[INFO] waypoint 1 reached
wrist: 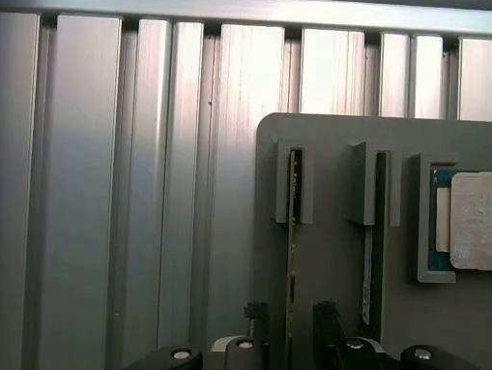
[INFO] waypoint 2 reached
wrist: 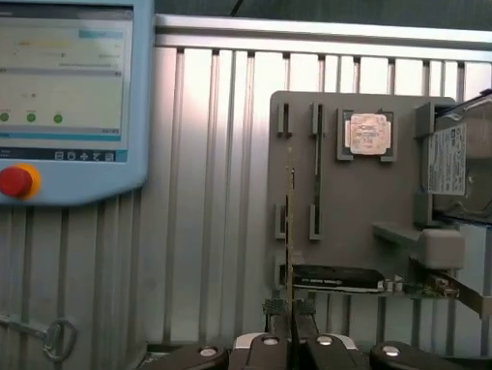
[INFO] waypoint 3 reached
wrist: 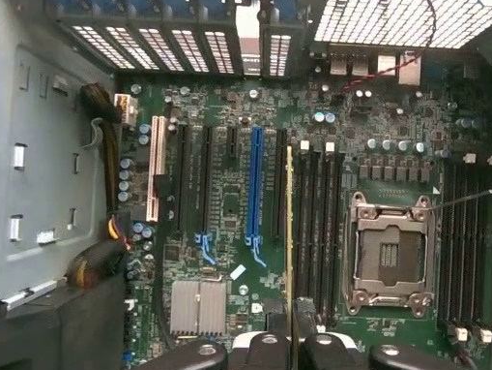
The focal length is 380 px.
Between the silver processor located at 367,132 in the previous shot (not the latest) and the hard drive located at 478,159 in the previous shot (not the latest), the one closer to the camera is the hard drive.
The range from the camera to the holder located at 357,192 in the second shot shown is 41.2 cm.
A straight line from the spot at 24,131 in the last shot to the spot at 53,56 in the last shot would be 5.4 cm long.
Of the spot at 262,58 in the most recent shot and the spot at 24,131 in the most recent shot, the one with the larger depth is the spot at 262,58 in the most recent shot.
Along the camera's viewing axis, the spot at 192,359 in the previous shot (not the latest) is 9.1 cm out.
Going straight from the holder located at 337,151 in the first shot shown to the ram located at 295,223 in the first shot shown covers 4.2 cm.
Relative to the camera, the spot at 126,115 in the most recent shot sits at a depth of 30.6 cm.
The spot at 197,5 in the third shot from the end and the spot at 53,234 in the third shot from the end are 13.1 cm apart.
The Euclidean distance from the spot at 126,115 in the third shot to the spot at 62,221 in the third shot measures 9.6 cm.
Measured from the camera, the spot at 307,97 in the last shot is 32.1 cm away.
